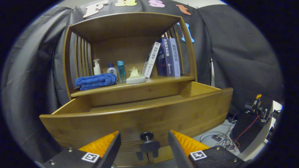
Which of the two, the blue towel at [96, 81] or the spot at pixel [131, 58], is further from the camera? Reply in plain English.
From the camera's viewpoint, the farther of the blue towel at [96, 81] and the spot at pixel [131, 58] is the spot at pixel [131, 58].
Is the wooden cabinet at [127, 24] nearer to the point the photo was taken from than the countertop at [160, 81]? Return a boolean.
False
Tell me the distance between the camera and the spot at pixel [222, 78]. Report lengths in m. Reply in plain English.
Looking through the camera, the spot at pixel [222, 78] is about 0.942 m away.
